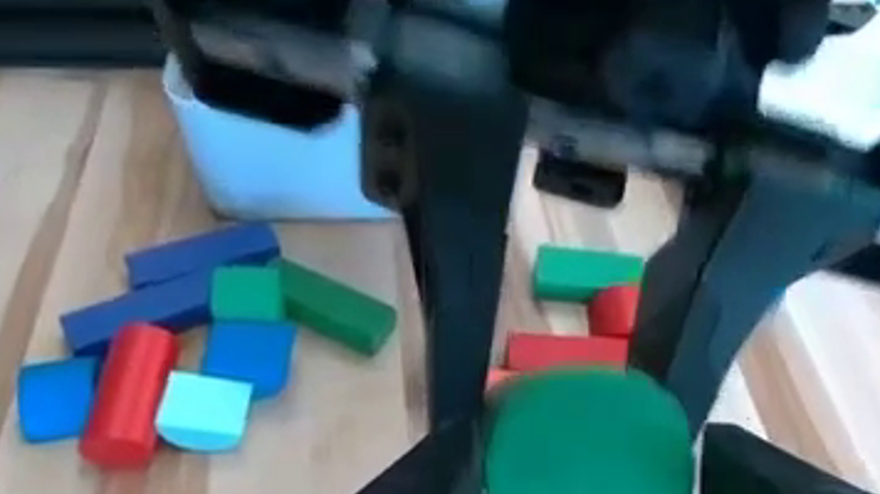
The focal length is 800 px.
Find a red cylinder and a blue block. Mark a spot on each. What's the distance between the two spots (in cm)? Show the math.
Red cylinder: at (144, 349), depth ≈ 36.1 cm
Blue block: at (248, 351), depth ≈ 37.5 cm
Gap across the image ≈ 4.3 cm
Depth gap = 37.5 - 36.1 = 1.4 cm
Distance = √(gap across the image² + depth gap²) = √(4.3² + 1.4²) = 4.5 cm
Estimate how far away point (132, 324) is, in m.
0.368
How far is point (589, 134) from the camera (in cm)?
16.7
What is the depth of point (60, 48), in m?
0.544
